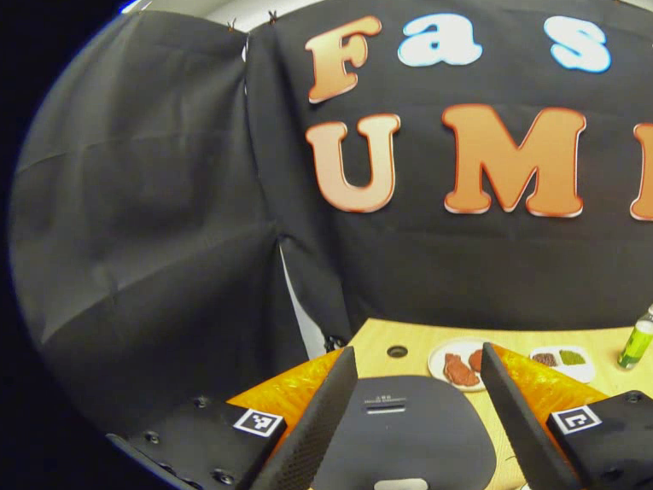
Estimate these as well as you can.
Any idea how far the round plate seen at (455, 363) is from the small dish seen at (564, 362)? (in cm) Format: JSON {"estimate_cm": 27.6}
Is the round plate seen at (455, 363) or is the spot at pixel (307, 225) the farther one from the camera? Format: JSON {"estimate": "spot at pixel (307, 225)"}
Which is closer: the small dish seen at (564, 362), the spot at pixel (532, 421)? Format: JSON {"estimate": "spot at pixel (532, 421)"}
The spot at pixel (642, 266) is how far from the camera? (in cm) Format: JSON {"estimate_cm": 30.3}
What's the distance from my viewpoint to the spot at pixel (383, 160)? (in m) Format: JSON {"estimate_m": 0.705}
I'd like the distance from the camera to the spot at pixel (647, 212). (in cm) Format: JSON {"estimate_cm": 27.1}
